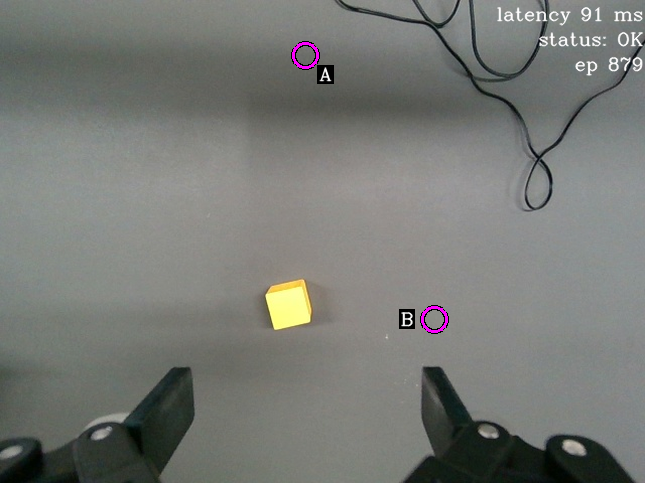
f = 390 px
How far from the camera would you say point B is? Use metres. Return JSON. {"estimate_m": 0.568}
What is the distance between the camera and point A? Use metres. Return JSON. {"estimate_m": 0.529}
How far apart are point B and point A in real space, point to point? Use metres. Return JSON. {"estimate_m": 0.414}
